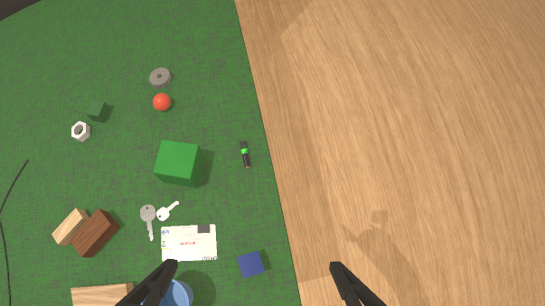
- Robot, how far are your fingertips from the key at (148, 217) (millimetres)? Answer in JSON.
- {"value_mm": 354}
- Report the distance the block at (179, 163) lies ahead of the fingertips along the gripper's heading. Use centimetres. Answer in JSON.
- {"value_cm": 28.8}
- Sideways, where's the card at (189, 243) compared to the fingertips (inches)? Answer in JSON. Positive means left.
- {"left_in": 3.9}
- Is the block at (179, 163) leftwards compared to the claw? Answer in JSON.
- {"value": true}
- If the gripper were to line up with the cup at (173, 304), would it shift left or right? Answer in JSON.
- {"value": "left"}
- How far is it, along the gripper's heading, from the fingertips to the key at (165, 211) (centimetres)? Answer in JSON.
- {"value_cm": 30.3}
